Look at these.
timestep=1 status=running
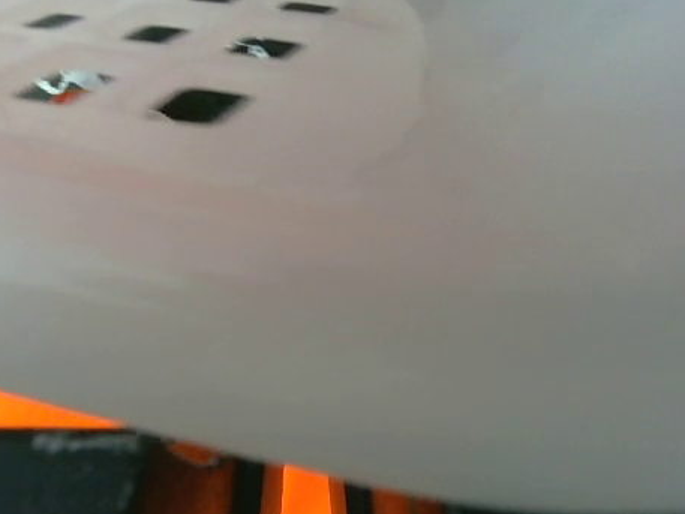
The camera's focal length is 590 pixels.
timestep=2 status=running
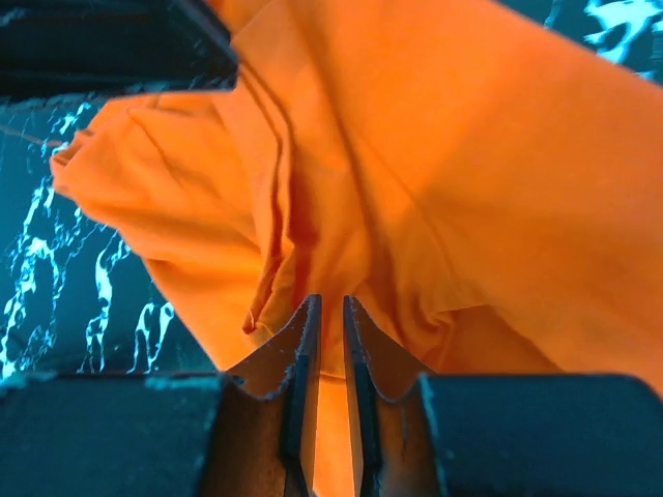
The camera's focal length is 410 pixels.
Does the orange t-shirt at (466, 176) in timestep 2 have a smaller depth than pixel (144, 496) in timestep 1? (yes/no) no
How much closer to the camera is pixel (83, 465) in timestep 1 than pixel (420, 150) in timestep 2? 0.132 m
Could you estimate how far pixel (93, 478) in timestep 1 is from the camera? 0.032 m
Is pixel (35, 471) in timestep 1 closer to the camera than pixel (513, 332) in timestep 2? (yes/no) yes
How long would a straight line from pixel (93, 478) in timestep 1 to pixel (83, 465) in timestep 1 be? 0.001 m
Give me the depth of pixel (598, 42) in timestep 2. 0.142 m
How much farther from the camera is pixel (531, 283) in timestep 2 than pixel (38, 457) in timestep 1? 0.110 m
